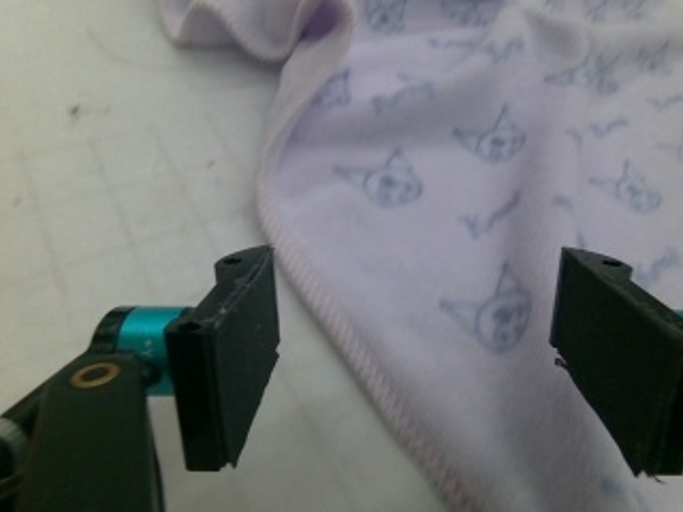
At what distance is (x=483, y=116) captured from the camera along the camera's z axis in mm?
193

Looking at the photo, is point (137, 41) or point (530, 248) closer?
point (530, 248)

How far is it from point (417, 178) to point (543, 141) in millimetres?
62

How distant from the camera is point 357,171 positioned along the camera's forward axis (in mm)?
167

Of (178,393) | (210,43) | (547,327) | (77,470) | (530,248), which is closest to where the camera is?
(77,470)

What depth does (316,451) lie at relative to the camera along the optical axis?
0.352 feet

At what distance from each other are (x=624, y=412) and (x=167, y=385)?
0.07 m

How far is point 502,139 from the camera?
18.9 centimetres

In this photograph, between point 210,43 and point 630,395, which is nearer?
point 630,395

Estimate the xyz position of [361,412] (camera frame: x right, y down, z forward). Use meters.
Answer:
(0.005, 0.039, 0.114)

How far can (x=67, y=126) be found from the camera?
161mm

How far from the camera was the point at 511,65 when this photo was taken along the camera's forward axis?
211 millimetres

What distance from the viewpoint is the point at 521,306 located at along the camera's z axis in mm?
133

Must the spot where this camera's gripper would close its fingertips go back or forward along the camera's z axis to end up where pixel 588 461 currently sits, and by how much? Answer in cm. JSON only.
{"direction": "back", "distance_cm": 2.2}

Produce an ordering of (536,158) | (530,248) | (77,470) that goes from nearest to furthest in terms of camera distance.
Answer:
(77,470)
(530,248)
(536,158)

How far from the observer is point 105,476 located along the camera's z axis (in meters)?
0.05

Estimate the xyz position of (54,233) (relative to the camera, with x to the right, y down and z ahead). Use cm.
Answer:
(-8.0, -0.6, 13.4)

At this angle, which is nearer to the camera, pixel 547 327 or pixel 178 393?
pixel 178 393

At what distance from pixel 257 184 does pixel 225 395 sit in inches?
3.82

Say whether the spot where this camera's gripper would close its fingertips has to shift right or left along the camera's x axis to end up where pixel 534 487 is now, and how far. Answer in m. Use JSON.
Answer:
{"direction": "right", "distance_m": 0.020}

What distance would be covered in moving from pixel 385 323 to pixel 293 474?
0.05 metres

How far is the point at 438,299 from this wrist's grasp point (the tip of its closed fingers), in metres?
0.03

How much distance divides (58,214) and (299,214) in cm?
6.9

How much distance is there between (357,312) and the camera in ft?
0.43

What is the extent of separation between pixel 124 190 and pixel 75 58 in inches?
2.99

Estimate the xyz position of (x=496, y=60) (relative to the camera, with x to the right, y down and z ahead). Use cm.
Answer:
(7.1, -9.0, 20.7)

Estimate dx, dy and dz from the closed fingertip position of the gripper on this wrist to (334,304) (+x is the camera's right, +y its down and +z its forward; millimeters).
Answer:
(-19, 6, 19)
